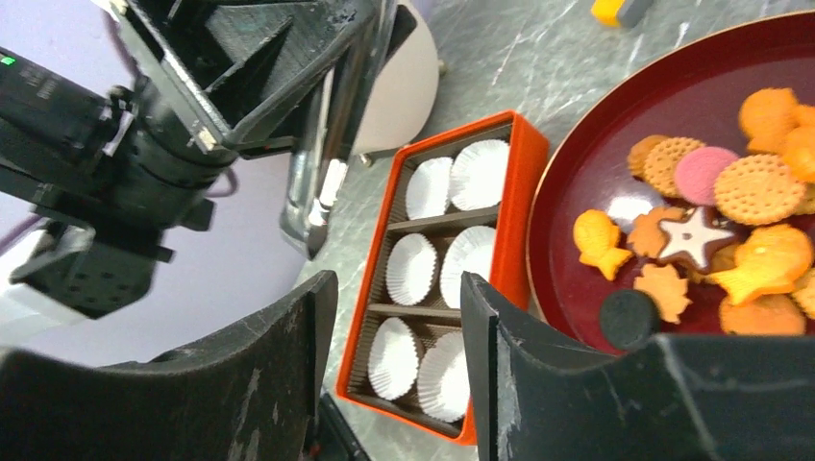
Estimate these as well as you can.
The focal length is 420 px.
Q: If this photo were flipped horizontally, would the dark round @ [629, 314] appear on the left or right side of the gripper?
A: Left.
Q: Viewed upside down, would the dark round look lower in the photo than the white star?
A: No.
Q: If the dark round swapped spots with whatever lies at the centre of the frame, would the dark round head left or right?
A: Left.
